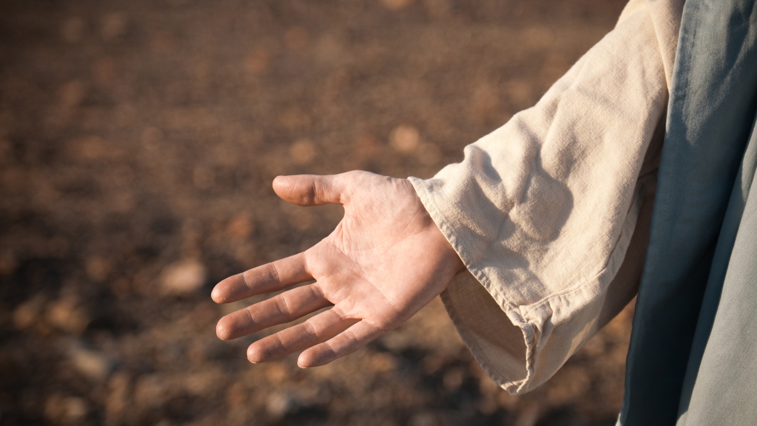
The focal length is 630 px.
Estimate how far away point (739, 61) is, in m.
0.313
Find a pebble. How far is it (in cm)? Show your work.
Location: (183, 277)
Endpoints: (161, 285), (206, 270)
Apparent span = √((206 - 161)² + (285 - 270)²) = 47 px
Real span ≈ 6.0 cm
Depth = focal length × real span / apparent span = 630 × 6.0 / 47 = 80.4 cm
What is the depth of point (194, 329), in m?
0.712
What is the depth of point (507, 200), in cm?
35.1
